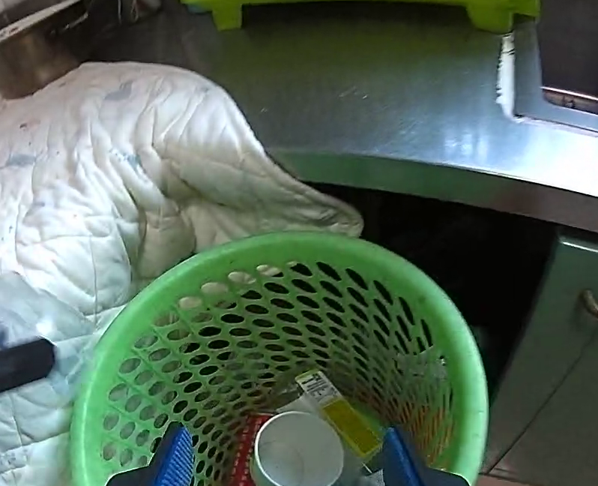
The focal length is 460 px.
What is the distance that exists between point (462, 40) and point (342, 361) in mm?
330

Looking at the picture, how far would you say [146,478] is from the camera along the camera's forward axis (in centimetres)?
8.6

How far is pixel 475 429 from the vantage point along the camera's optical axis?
22.2 centimetres

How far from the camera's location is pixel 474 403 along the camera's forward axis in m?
0.233

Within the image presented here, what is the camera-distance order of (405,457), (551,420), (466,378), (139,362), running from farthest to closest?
(551,420)
(139,362)
(466,378)
(405,457)

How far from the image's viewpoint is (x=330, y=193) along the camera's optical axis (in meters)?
0.358

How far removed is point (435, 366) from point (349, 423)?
13.3 cm

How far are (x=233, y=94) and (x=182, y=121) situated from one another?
5.8 cm

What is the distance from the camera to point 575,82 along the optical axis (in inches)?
23.36

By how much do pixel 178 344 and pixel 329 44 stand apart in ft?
1.021

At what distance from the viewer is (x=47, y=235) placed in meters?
0.303

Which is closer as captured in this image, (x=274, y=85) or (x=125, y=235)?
(x=125, y=235)

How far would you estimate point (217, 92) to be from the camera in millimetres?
379

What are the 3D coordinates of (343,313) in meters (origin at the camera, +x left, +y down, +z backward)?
(-0.037, 0.058, -0.376)

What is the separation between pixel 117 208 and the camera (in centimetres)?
33.5

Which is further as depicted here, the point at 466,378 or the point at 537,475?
the point at 537,475

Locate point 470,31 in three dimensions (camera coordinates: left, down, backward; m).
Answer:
(-0.169, -0.216, -0.403)

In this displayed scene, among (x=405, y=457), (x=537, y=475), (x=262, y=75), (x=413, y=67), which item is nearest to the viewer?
(x=405, y=457)

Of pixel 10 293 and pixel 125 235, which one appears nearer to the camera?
pixel 10 293

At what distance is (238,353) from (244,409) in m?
0.084

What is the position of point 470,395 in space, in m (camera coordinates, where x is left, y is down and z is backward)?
(-0.098, 0.083, -0.237)

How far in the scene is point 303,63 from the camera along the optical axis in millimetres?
404

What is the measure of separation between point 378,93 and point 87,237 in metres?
0.245
